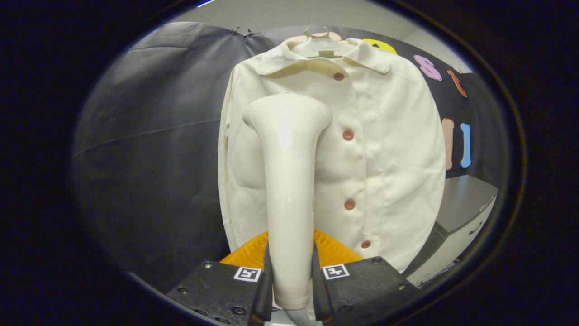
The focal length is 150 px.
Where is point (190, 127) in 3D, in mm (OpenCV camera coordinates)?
(-279, -128, 319)

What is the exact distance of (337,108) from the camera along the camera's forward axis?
0.576ft

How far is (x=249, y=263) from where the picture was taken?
0.075 m

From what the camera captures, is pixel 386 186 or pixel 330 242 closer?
pixel 330 242

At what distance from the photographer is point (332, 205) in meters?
0.186

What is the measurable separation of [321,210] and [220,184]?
18.0 centimetres

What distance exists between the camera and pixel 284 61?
0.557 feet

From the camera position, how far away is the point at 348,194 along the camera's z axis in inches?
7.10

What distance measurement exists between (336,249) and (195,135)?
16.56 inches

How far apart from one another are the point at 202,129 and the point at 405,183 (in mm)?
473

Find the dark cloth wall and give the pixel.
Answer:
[154, 149]

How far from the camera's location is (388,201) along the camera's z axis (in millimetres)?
166

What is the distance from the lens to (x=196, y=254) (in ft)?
0.944

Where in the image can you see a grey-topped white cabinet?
(462, 213)

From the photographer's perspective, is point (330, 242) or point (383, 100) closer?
point (330, 242)

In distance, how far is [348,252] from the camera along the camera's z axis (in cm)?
8.4

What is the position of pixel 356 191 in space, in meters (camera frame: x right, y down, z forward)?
(0.082, 0.034, 0.177)

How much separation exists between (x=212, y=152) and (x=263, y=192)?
26.1 centimetres

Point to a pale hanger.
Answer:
[322,45]

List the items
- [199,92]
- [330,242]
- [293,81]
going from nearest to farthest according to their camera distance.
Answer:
[330,242] < [293,81] < [199,92]

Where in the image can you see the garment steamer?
(289, 181)
